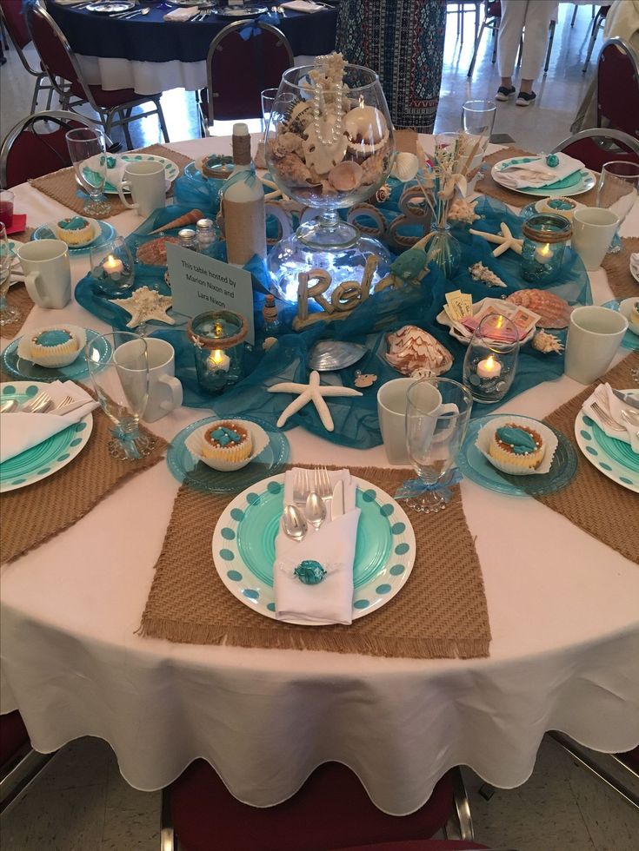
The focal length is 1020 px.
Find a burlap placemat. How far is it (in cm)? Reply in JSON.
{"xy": [382, 631], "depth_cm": 127.3}
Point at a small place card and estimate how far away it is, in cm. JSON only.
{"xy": [209, 286], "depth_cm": 168.8}
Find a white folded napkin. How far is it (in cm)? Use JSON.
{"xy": [323, 552], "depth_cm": 131.3}
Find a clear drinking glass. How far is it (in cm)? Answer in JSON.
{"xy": [435, 437], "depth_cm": 137.3}
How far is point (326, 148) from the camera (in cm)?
170.8
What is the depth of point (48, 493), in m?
1.448
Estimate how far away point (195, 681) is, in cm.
127.9
